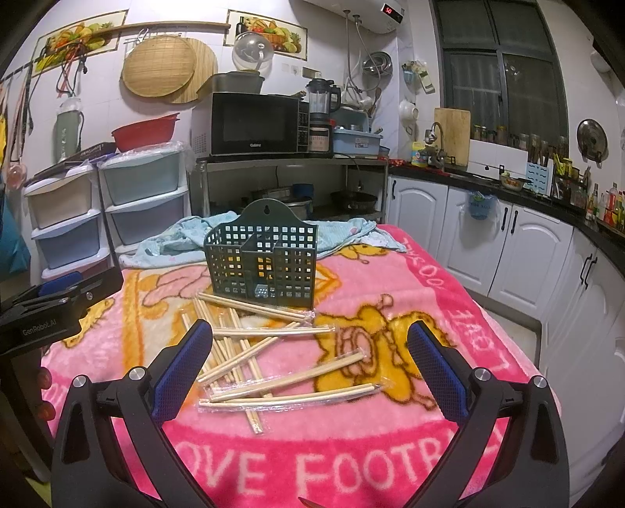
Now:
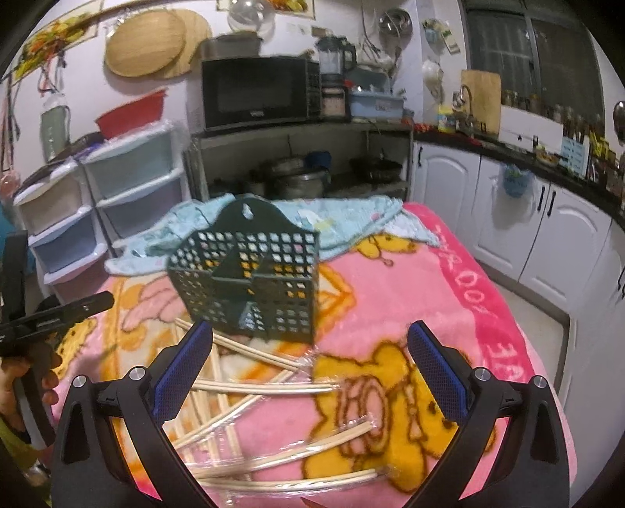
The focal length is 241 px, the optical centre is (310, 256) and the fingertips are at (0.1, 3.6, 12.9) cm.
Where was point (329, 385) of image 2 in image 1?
[329, 328]
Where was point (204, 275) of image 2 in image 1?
[235, 249]
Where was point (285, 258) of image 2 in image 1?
[291, 245]
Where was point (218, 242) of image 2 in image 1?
[240, 233]
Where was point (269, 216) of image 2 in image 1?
[282, 213]
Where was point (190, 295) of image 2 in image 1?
[218, 268]
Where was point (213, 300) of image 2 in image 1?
[237, 272]
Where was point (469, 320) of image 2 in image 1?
[430, 293]
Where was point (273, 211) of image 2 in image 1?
[285, 210]
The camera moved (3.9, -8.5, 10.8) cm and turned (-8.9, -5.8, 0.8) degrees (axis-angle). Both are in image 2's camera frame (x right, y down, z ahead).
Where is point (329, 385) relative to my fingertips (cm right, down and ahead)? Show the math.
In image 1: (329, 328)
Lens distortion: too large to triangulate
Depth by eye ≈ 22.7 cm
Right of the camera ≈ 2.1 cm
Down from the camera ≈ 13.6 cm
Offset = (right, down, depth) - fingertips = (2.1, 13.6, 22.7) - (0.1, 3.6, 12.9) = (2.0, 10.0, 9.8) cm
Between the fingers? no
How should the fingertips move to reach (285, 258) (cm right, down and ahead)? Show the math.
In image 1: (291, 245)
Lens distortion: small
Corrected for the turn = (291, 245) rotated by (8.9, 5.8, -0.8) degrees = (315, 207)
Disparity in y = 207 - 258 = -51 px
Pixels from centre = 207 - 256 = -49 px
Depth = (focal length × move down - pixels from centre × move ahead) / disparity = (241 × (-8.5) - (-49) × 10.8) / (-51) = (-2048.5 - (-529.2)) / (-51) = -1519.3 / (-51) = 29.8 cm
Right of the camera = (x - centre x) × depth / focal length = (285 - 310) × 29.8 / 241 = -3.1 cm
Down from the camera = (y - centre y) × depth / focal length = (258 - 256) × 29.8 / 241 = 0.2 cm
Offset = (right, down, depth) - fingertips = (-3.1, 0.2, 29.8) - (0.1, 3.6, 12.9) = (-3.2, -3.4, 16.9) cm
Between the fingers? no
